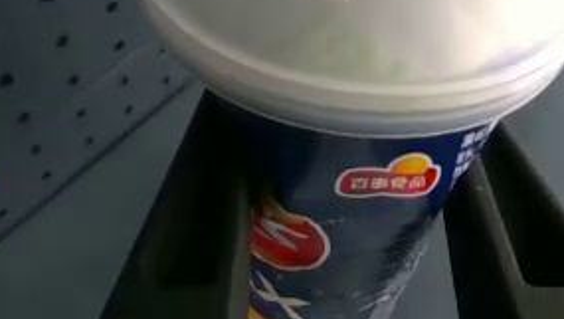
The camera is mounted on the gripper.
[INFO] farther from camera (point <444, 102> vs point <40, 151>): Point <40, 151>
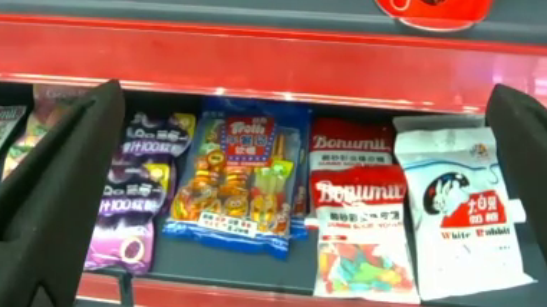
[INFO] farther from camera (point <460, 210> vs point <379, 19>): Point <460, 210>
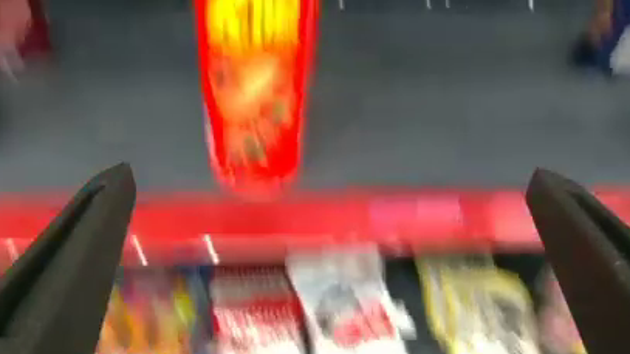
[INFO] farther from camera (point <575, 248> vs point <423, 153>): Point <423, 153>
